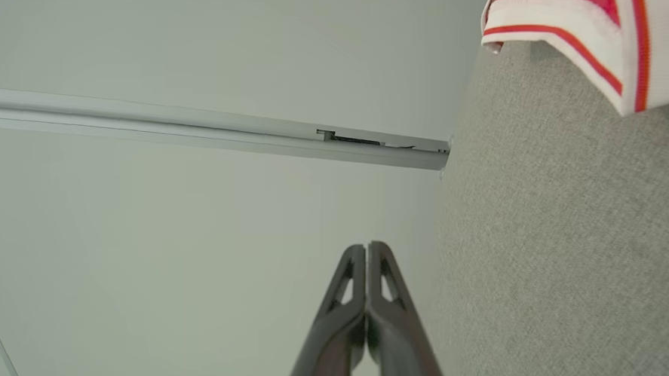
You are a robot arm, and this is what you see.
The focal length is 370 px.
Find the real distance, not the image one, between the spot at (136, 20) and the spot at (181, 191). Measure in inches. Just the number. 11.9
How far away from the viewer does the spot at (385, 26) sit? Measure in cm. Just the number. 61.7
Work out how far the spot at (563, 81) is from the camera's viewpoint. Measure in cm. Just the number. 21.9
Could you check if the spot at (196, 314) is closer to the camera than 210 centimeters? yep
